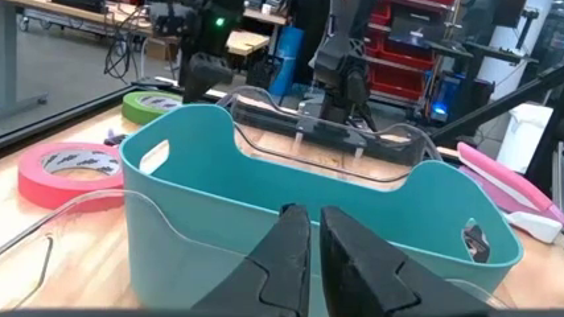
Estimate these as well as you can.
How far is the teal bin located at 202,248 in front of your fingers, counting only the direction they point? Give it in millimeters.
Around 108mm forward.
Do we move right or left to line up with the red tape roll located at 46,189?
Should be left.
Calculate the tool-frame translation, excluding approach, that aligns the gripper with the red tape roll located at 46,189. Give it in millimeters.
It's 233mm left and 116mm down.
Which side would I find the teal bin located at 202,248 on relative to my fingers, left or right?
Left for the teal bin located at 202,248.
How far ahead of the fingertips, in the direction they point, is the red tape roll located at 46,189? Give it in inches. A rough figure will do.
Roughly 11in ahead of the tips.
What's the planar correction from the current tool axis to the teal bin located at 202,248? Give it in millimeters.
Go 53mm left and 76mm down.
